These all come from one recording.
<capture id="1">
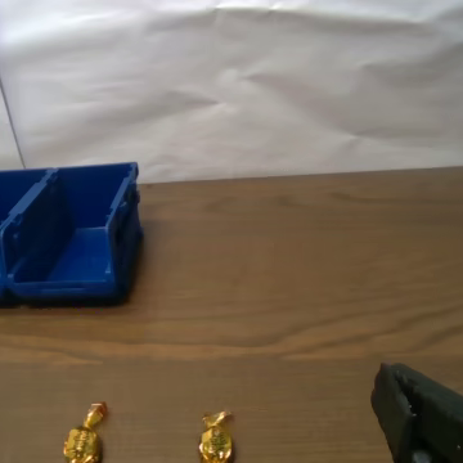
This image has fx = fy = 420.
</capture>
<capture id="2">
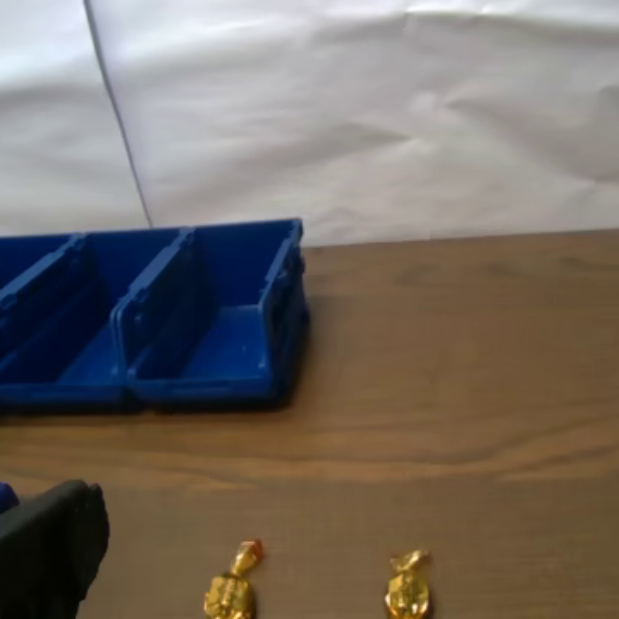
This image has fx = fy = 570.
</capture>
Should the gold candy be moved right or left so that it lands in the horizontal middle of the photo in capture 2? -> left
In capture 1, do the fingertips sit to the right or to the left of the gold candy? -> right
